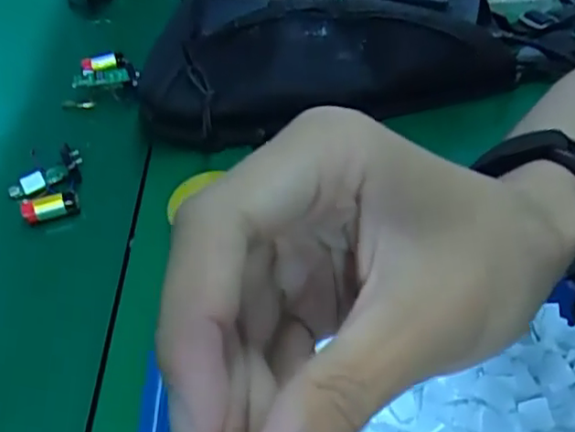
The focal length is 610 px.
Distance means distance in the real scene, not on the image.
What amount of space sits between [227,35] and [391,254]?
34.8 centimetres

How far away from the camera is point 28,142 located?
47.1 centimetres

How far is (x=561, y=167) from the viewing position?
0.22 metres

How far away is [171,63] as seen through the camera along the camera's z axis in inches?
18.94

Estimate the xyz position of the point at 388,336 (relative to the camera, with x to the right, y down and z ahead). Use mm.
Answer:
(23, 27, 136)

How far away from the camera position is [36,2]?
0.60m

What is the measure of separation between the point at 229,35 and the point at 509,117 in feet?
0.76

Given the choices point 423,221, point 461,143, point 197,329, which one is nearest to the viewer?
point 197,329

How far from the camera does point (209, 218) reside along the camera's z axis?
0.12 m

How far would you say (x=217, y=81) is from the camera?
440mm

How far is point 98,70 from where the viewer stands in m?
0.52

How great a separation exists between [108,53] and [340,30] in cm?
20.6

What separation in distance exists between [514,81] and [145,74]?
297 millimetres

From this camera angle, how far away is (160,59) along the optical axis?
501 millimetres

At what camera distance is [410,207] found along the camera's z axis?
150 mm

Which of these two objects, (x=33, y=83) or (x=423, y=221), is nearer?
(x=423, y=221)

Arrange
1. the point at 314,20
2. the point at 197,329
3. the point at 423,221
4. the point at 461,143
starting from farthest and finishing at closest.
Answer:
the point at 461,143 > the point at 314,20 > the point at 423,221 > the point at 197,329

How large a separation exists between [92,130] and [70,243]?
100 mm

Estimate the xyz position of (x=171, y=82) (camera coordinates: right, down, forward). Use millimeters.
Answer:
(-90, -103, 477)

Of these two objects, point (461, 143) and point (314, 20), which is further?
point (461, 143)

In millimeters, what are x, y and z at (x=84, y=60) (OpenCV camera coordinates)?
(-171, -130, 519)

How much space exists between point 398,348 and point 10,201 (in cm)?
38.4

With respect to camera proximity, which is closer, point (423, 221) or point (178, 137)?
point (423, 221)
